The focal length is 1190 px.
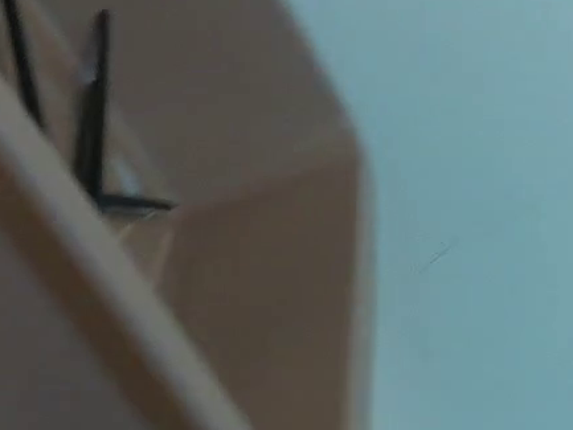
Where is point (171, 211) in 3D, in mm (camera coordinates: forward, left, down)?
(534, 51, -2)

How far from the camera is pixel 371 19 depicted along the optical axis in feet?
1.784

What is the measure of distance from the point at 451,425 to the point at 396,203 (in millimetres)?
136

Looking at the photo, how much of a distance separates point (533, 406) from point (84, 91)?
28.8cm

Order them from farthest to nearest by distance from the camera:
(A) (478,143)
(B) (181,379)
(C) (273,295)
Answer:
(A) (478,143) > (C) (273,295) > (B) (181,379)

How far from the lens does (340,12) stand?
1.783 feet

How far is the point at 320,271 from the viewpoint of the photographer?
0.442m

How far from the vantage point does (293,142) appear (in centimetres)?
52.7

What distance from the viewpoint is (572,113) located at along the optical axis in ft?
1.809

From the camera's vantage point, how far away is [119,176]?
1.665 ft

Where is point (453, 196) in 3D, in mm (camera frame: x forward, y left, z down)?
(577, -80, -9)

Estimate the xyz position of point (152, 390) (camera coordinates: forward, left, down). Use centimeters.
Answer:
(27.8, 3.1, 4.1)

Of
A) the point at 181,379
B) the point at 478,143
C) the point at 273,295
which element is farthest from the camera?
the point at 478,143

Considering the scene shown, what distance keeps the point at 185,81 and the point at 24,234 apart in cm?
26.2

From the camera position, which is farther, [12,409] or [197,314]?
[197,314]

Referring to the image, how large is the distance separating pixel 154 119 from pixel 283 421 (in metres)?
0.198

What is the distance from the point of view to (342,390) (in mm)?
368

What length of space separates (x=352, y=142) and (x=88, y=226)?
283 millimetres

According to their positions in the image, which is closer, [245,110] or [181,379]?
[181,379]

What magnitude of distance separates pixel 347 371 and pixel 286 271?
8.5cm

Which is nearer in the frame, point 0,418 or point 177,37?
point 0,418

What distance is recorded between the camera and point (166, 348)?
0.264 m

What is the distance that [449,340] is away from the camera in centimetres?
61.3
